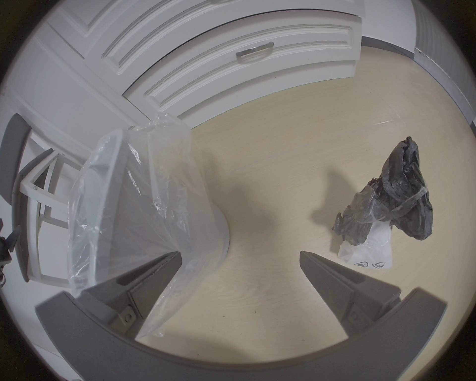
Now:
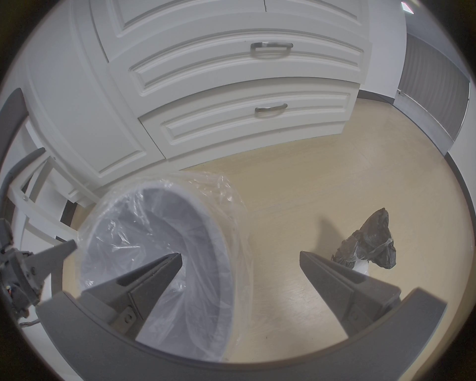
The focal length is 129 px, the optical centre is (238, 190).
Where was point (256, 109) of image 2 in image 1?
[237, 54]
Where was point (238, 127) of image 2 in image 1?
[223, 78]
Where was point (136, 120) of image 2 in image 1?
[121, 97]
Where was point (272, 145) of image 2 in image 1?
[270, 94]
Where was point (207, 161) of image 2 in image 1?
[201, 123]
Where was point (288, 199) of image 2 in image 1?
[287, 148]
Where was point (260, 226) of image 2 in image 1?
[253, 181]
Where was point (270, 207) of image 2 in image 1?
[265, 159]
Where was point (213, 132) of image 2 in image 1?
[197, 90]
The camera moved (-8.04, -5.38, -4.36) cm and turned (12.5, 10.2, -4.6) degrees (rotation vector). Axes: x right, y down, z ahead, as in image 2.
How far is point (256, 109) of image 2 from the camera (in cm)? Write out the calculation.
Match in image 1: (237, 54)
Lens distortion: too large to triangulate
Depth ≈ 35.7 cm
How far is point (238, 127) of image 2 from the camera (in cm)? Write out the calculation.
Match in image 1: (223, 78)
Lens distortion: too large to triangulate
Depth ≈ 40.2 cm
